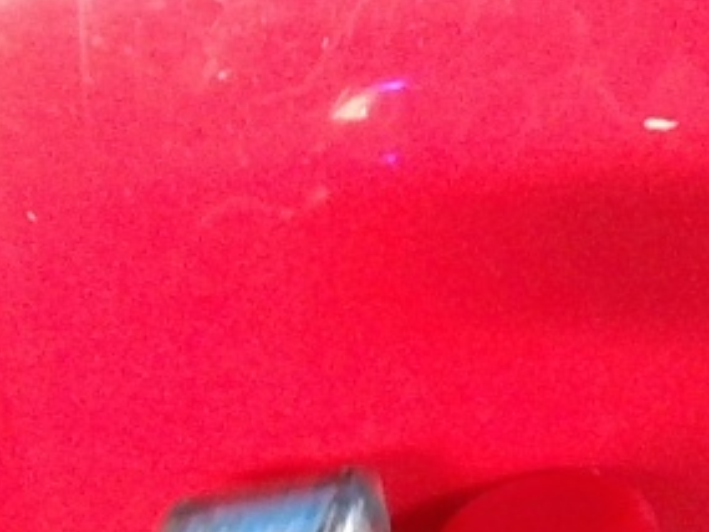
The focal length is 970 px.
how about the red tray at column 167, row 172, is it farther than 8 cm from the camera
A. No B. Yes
B
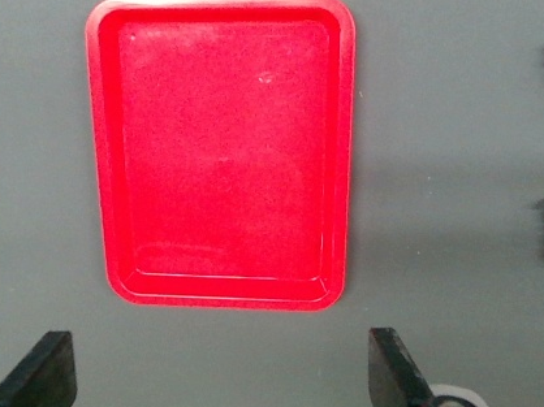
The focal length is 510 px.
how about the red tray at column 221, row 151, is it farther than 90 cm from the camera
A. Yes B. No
B
